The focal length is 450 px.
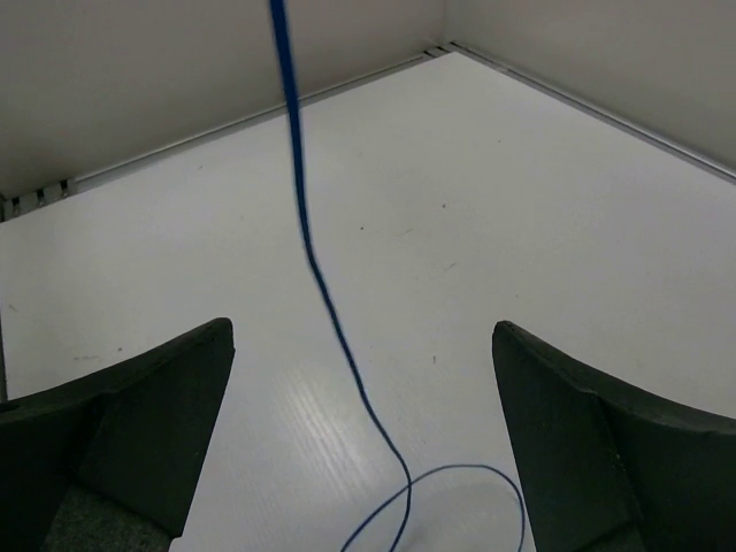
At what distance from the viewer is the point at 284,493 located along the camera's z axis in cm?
30.2

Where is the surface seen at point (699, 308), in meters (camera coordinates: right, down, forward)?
(0.270, 0.030, 0.375)

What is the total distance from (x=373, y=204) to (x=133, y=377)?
0.419m

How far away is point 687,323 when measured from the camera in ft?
1.202

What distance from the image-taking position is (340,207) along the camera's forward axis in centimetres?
49.7

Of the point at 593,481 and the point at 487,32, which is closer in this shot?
the point at 593,481

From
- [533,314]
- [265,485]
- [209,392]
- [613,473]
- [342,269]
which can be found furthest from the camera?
[342,269]

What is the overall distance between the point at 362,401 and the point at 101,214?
396mm

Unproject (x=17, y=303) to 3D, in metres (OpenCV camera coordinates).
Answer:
(-0.353, 0.030, 0.437)

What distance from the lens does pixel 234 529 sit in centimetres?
28.9

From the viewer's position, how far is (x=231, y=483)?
30.9 centimetres

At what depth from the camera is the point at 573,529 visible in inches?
3.46

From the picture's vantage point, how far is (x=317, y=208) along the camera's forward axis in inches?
19.62

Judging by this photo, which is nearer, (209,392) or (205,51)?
(209,392)

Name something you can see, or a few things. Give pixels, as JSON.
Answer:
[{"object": "thin blue cable", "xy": [305, 220]}]

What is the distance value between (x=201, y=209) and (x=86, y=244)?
12.6 cm

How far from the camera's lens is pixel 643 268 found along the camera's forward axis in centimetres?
40.9

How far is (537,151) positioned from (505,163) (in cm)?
4.9
